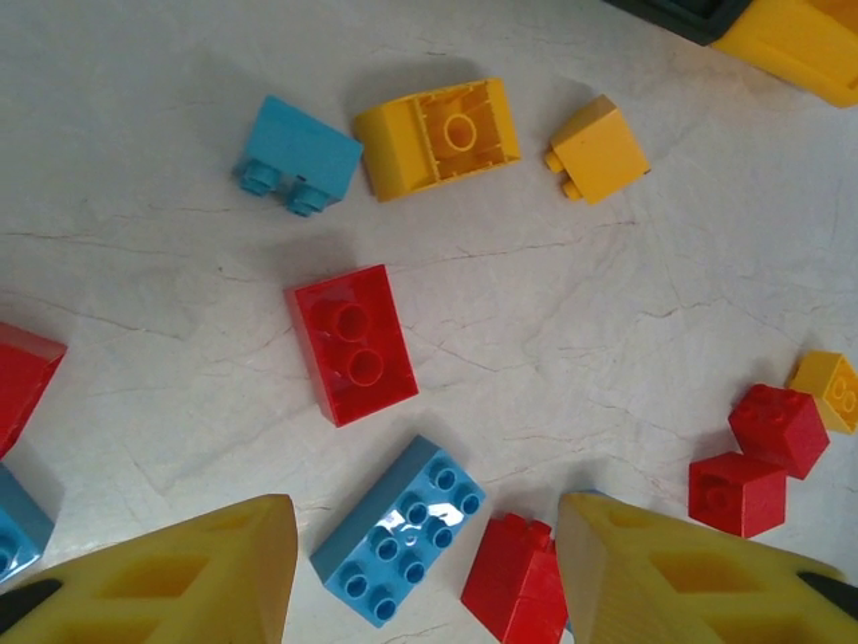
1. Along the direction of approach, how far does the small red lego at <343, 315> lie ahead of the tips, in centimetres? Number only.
9.3
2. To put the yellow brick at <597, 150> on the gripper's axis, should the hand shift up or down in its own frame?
up
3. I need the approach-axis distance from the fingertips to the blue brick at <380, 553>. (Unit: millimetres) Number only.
65
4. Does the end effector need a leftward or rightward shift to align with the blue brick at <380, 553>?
left
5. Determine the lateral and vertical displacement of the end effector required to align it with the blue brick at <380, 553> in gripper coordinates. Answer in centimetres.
1.5 left / 8.4 down
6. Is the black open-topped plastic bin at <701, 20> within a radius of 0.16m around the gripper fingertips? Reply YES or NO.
NO
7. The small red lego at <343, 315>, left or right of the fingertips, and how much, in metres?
0.027 left
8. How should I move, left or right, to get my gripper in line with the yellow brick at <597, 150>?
right
